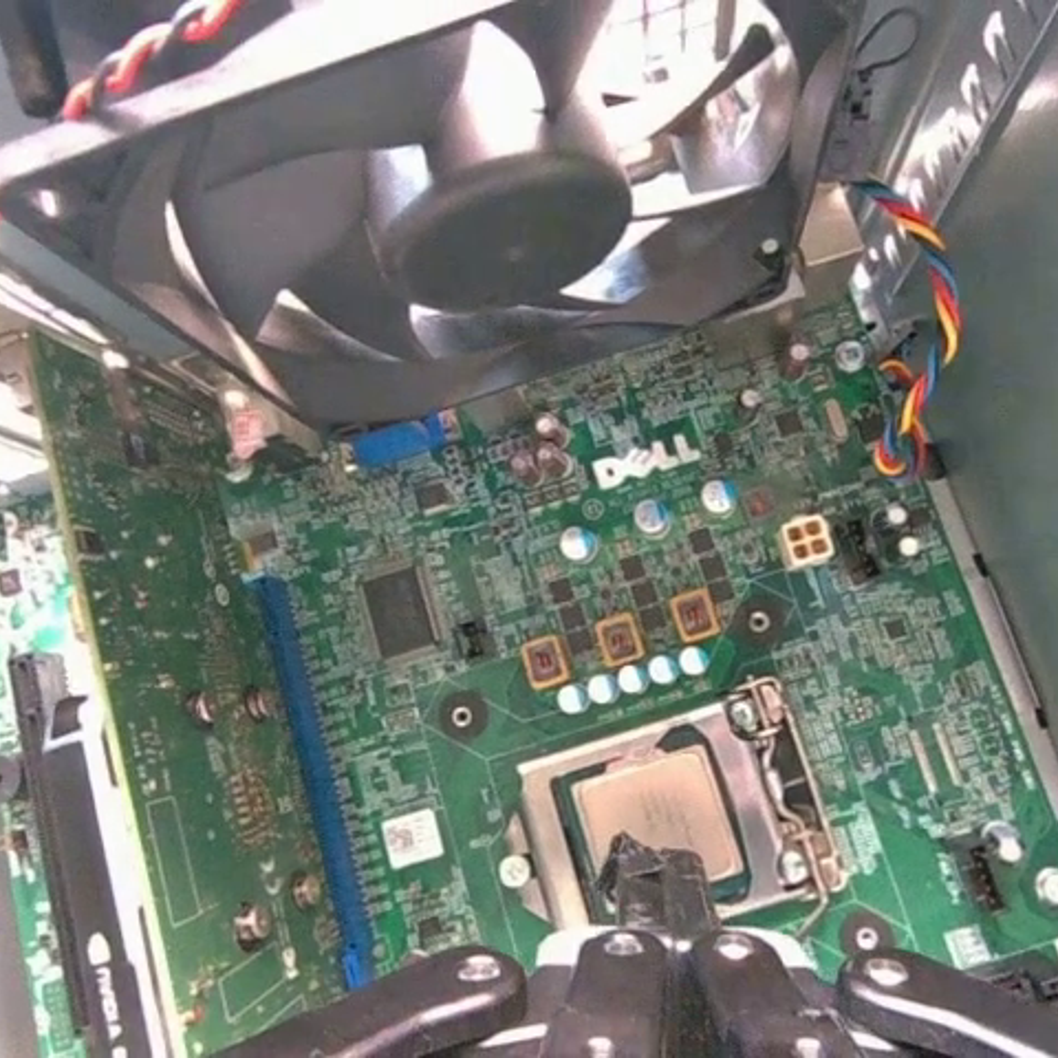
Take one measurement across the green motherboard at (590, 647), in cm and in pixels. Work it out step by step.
Physical span ≈ 18.5 cm
Endpoints: (105, 697), (973, 608)
Span in the image = √((973 - 105)² + (697 - 608)²) = 873 px
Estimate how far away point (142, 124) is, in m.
0.082
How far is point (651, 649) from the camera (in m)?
0.212
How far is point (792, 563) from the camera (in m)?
0.204
